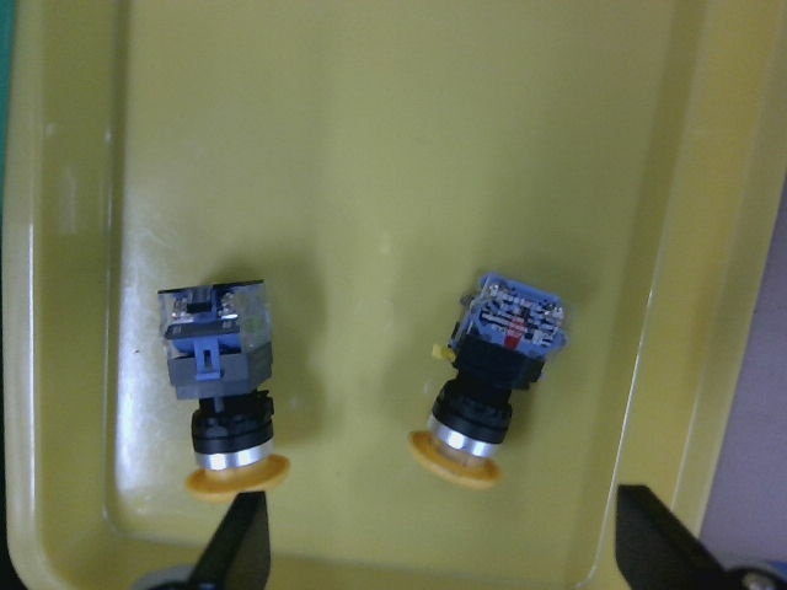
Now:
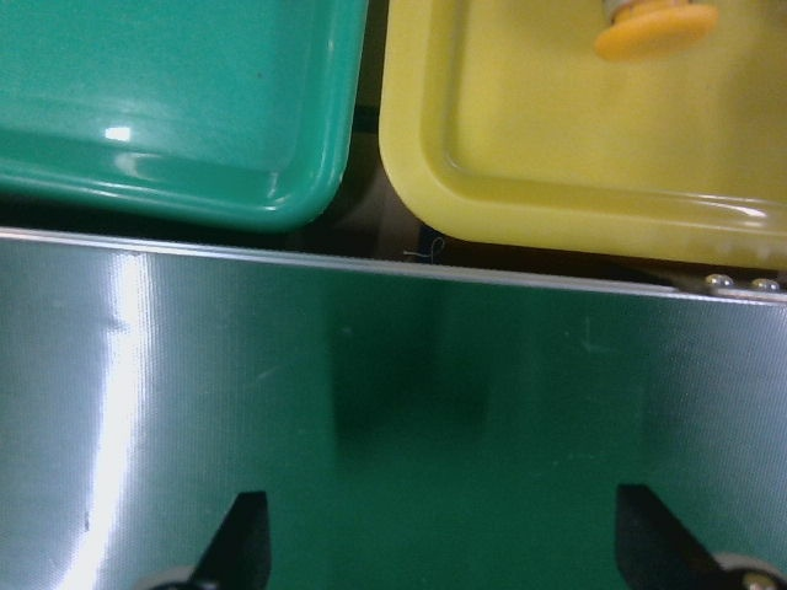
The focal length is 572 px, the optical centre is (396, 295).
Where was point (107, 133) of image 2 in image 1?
out of view
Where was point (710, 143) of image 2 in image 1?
[343, 523]
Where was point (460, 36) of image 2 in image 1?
[109, 435]
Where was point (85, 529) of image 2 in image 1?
out of view
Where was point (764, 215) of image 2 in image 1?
out of view
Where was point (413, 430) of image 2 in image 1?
out of view
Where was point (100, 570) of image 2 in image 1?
out of view
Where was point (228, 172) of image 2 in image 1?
out of view
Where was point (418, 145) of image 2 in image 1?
[39, 562]
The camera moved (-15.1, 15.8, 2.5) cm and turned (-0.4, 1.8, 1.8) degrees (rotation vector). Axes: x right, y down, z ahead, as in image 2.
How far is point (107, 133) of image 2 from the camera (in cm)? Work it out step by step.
Match in image 1: out of view, so can't triangulate
Depth by eye ~ 21.6 cm
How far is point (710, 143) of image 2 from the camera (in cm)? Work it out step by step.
Match in image 1: (343, 523)
Lens distortion: small
With the camera's turn undone = (343, 523) rotated by (0.4, -1.8, -1.8) degrees = (332, 521)
Disparity in x = 332 - 710 = -378 px
Pixels from centre = 332 - 396 = -64 px
Depth = (focal length * move right - pixels from centre * move ahead) / disparity = (572 * (-15.1) - (-64) * 2.5) / (-378) = (-8637.2 - (-160)) / (-378) = -8477.2 / (-378) = 22.4 cm
